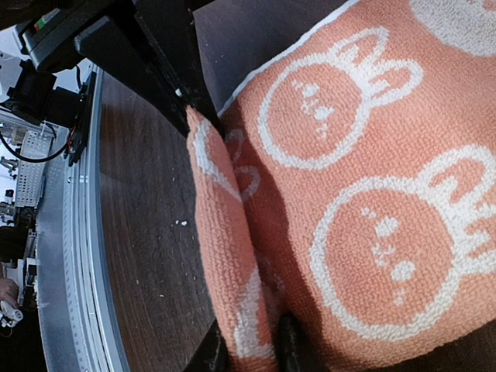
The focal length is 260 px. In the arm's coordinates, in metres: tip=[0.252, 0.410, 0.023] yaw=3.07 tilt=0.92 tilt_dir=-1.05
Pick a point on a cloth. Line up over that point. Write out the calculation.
Cloth: pixel (346, 190)
Going straight down, the gripper lands at: (263, 322)
Error right in the picture ≈ 0.038 m
Error up in the picture ≈ 0.049 m
Picture right, in the arm's axes = (cos(yaw), sin(yaw)) = (cos(3.07), sin(3.07)) = (-0.997, 0.072)
Picture up, in the arm's axes = (-sin(yaw), cos(yaw)) = (-0.072, -0.997)
Move = error right × picture right + error up × picture up = 0.038 × (-0.997, 0.072) + 0.049 × (-0.072, -0.997) = (-0.041, -0.046) m
New position = tip + move = (0.252, 0.410) + (-0.041, -0.046) = (0.211, 0.364) m
Length of the move = √((-0.041)² + (-0.046)²) = 0.062 m
Lined up already (within 0.02 m)? 0.062 ≥ 0.02, so no
